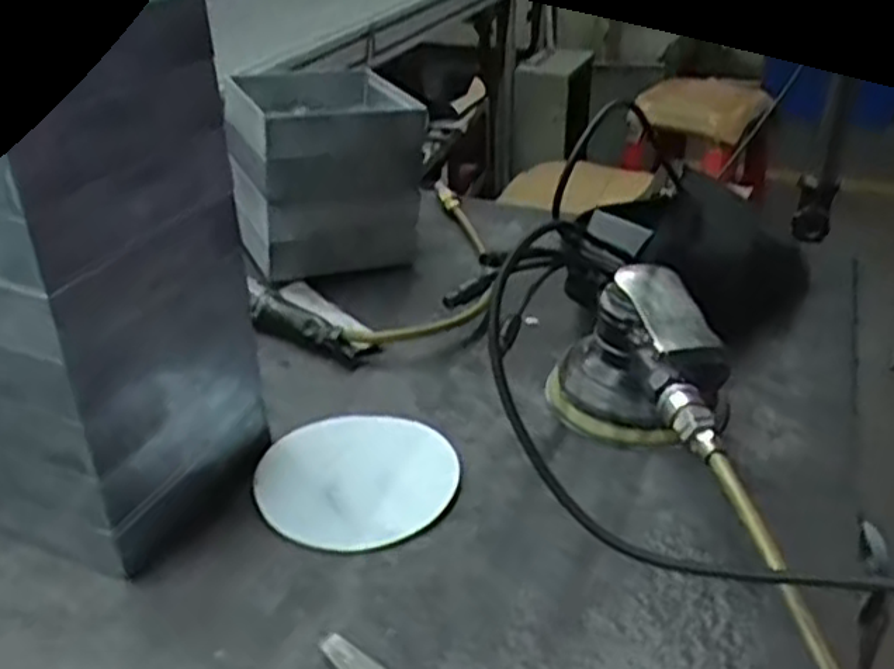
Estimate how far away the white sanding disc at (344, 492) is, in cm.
51.5
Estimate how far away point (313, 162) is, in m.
0.68
